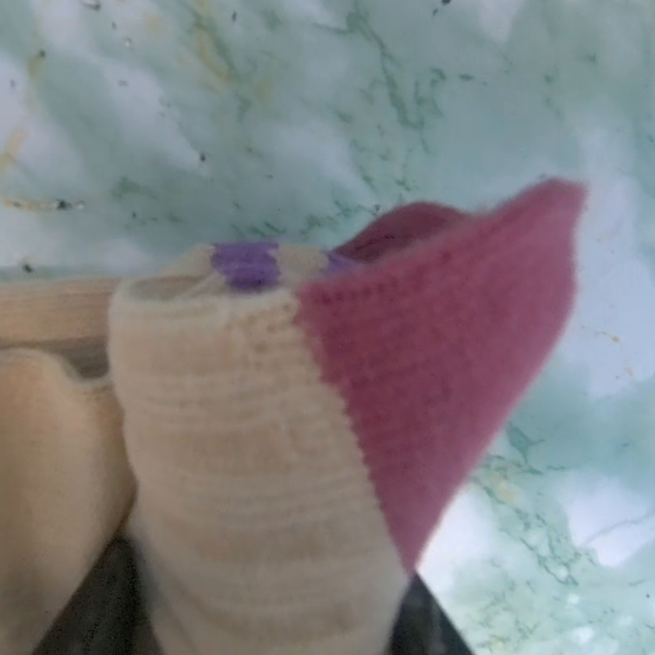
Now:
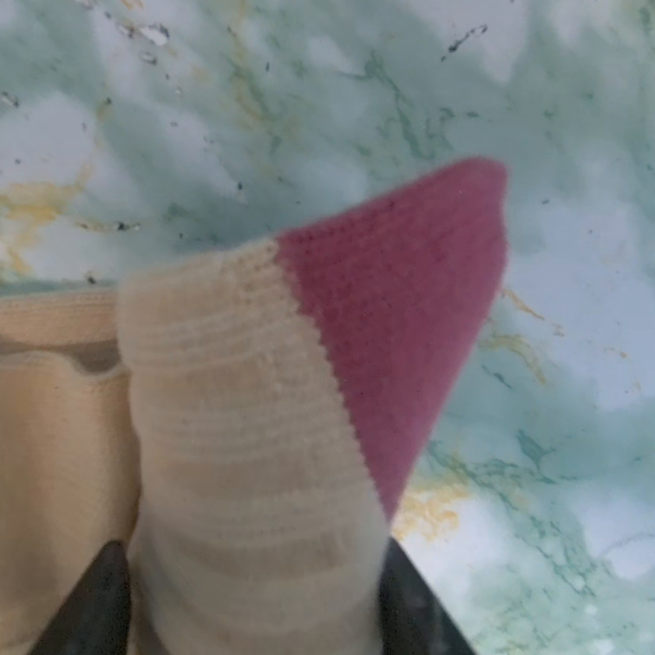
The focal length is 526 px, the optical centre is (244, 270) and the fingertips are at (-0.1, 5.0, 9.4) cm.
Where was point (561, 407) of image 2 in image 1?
[550, 396]
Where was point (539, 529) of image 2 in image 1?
[525, 522]
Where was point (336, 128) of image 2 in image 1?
[314, 90]
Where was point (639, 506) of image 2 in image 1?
[625, 493]
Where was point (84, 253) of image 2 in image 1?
[18, 236]
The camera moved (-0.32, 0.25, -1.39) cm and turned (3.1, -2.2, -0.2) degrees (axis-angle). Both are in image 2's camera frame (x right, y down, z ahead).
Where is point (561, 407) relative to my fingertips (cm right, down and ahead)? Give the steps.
In image 1: (550, 396)
Lens distortion: small
With the camera's turn undone = (550, 396) rotated by (-3.1, 2.2, 0.2) degrees = (582, 431)
Disparity in y = 431 - 407 = 24 px
Pixels from centre = 431 - 270 = 161 px
Depth = (focal length × move down - pixels from centre × move ahead) / disparity = (526 × 0.25 - 161 × (-1.39)) / 24 = (131.5 - (-223.79)) / 24 = 355.29 / 24 = 14.8 cm
Right of the camera ≈ 8.9 cm
Down from the camera ≈ 3.6 cm
From the fingertips = (right, down, depth) - fingertips = (8.9, 3.6, 14.8) - (-0.1, 5.0, 9.4) = (9.0, -1.4, 5.4) cm
Would the fingertips close on that exact spot? no
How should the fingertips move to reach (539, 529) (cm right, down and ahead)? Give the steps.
In image 1: (525, 522)
Lens distortion: small
With the camera's turn undone = (525, 522) rotated by (-3.1, 2.2, 0.2) degrees = (559, 565)
Disparity in y = 565 - 529 = 36 px
Pixels from centre = 565 - 270 = 295 px
Depth = (focal length × move down - pixels from centre × move ahead) / disparity = (526 × 0.25 - 295 × (-1.39)) / 36 = (131.5 - (-410.05)) / 36 = 541.55 / 36 = 15.0 cm
Right of the camera ≈ 8.4 cm
Down from the camera ≈ 7.0 cm
From the fingertips = (right, down, depth) - fingertips = (8.4, 7.0, 15.0) - (-0.1, 5.0, 9.4) = (8.5, 2.0, 5.6) cm
Would the fingertips close on that exact spot? no
